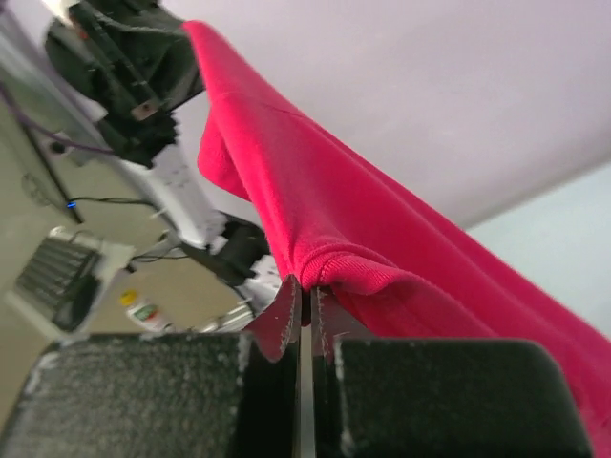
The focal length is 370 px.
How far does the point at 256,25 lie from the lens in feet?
2.003

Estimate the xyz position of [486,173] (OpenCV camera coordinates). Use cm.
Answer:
(43.1, -13.1, 87.0)

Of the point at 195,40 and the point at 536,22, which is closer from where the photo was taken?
the point at 195,40

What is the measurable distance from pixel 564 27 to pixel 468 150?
0.283 meters

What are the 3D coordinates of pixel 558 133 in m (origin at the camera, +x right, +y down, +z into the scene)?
(0.585, -0.220, 0.833)

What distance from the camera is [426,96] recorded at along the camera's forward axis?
730mm

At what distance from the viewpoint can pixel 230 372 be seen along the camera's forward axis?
0.126 feet

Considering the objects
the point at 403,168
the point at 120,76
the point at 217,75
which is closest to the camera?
the point at 217,75

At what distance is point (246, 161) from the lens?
19.4cm

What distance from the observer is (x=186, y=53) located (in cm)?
27.1

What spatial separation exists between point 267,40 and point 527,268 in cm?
64.8

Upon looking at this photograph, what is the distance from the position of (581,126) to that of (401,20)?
53.2cm

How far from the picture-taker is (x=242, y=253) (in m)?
0.583

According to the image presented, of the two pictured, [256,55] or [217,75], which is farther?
[256,55]

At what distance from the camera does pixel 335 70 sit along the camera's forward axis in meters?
0.673

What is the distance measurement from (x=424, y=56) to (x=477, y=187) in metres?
0.366

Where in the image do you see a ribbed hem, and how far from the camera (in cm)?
[353,272], 14.2 cm

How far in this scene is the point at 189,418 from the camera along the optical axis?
3.7 cm
